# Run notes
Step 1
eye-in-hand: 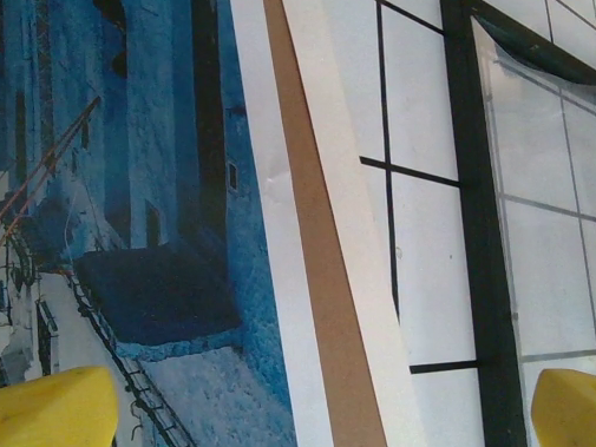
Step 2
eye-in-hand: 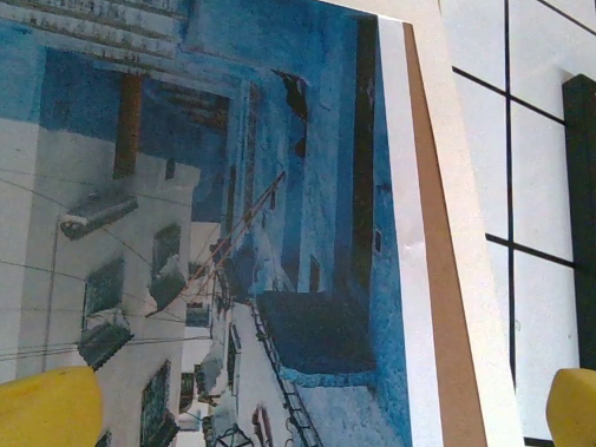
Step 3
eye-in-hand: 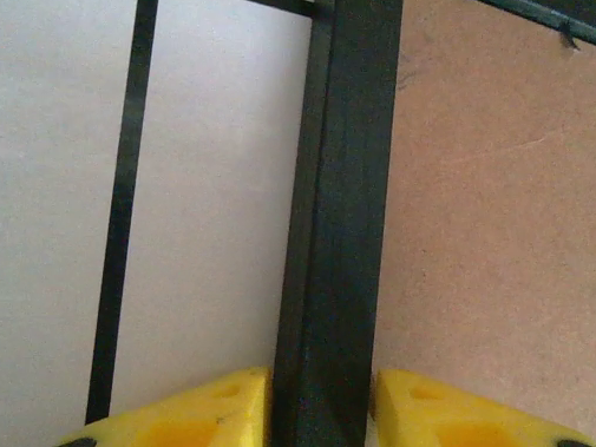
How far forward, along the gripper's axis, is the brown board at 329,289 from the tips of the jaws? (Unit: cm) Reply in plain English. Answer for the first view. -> The approach-axis offset between the TCP and the brown board at 329,289 is 9.7 cm.
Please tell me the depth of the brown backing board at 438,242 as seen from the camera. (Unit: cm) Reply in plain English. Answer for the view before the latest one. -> The camera sees the brown backing board at 438,242 at a depth of 23.4 cm.
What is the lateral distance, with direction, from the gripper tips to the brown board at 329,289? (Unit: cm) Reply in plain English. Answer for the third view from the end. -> The lateral shift required before the jaws line up with the brown board at 329,289 is 0.3 cm to the right.
